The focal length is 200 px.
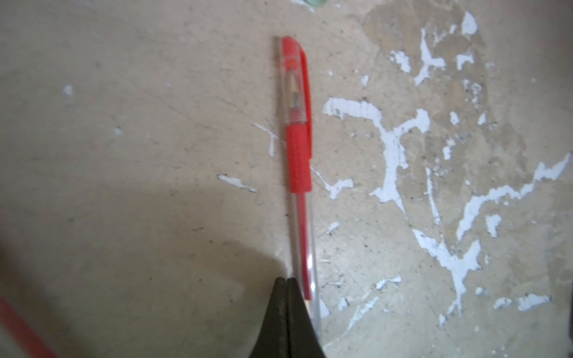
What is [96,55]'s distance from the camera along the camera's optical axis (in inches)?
2.99

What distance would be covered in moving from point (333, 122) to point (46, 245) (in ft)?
0.414

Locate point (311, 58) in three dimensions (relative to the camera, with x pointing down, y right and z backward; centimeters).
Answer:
(-5.6, 1.3, -10.1)

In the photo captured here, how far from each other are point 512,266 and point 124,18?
27.0 centimetres

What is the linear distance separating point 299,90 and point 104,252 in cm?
10.2

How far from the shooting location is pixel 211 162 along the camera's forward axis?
88mm

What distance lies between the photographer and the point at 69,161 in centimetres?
7.4

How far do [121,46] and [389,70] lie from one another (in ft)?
0.423

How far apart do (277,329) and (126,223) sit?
68mm

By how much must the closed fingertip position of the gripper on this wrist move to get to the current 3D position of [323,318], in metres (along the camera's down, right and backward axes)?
(0.018, 0.020, -0.009)

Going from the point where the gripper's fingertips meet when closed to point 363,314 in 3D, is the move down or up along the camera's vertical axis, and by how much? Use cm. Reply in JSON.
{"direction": "down", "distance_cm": 2.1}

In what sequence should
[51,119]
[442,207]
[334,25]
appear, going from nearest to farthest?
[51,119], [334,25], [442,207]

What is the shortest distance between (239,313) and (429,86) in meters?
0.158

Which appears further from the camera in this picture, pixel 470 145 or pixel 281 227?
pixel 470 145

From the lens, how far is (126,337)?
80mm

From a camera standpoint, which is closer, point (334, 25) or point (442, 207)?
point (334, 25)

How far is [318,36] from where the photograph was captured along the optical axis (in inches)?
3.99

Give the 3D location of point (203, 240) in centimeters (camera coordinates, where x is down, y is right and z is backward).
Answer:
(2.6, -3.6, -8.7)

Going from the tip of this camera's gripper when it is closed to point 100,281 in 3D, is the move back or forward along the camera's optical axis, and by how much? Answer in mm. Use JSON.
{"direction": "back", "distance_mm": 18}

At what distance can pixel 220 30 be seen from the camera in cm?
8.8

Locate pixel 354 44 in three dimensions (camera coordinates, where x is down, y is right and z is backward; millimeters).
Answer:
(-67, 37, -107)

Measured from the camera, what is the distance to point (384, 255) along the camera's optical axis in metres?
0.115

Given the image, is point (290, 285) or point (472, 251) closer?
point (290, 285)

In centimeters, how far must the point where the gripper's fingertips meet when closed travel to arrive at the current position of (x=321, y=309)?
2.5

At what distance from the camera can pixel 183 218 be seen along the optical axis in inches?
3.35

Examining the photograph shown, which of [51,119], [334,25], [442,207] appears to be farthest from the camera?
[442,207]

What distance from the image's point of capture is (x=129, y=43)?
0.079 meters
